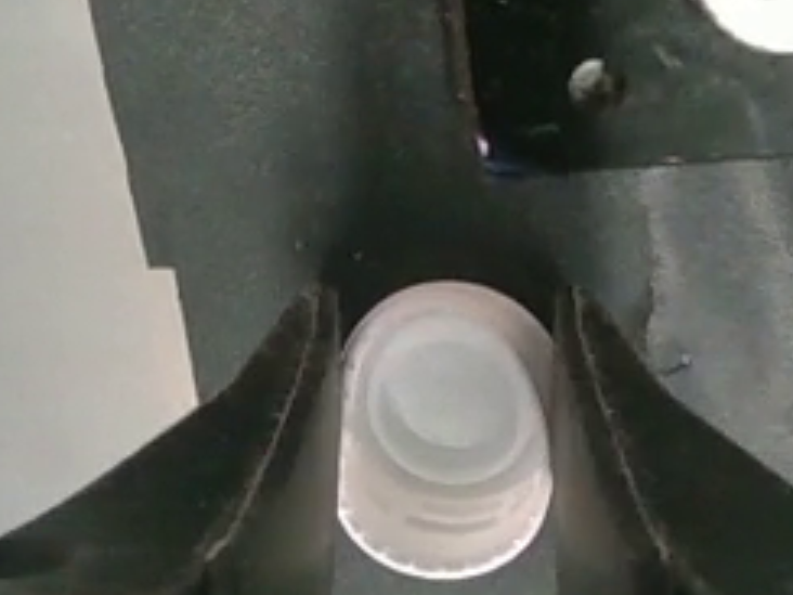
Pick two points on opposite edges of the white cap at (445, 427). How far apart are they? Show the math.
Real span ≈ 3.2 cm
Opposite edges: (445, 284), (445, 577)
Span in pixels = 577 - 284 = 293 px
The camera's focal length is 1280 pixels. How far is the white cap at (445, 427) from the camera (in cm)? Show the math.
Depth = focal length · real span / span in pixels = 1280 · 3.2 / 293 = 14.0 cm
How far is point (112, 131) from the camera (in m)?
0.15
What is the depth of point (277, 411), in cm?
10.3
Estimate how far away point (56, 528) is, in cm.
7.9
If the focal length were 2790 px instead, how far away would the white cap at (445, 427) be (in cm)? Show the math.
Depth = focal length · real span / span in pixels = 2790 · 3.2 / 293 = 30.5 cm
